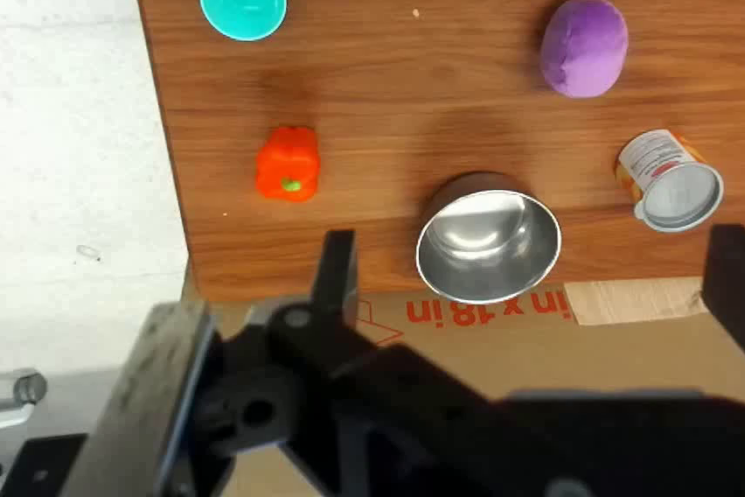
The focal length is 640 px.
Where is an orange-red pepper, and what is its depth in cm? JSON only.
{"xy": [288, 164], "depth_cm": 46.0}
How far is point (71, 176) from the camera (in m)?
1.379
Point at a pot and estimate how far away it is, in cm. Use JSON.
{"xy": [488, 253], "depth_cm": 59.6}
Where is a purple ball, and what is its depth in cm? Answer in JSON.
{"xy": [585, 47], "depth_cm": 40.9}
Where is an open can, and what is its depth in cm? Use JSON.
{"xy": [667, 182], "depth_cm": 51.5}
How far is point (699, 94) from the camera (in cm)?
51.3
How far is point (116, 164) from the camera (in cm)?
137.4
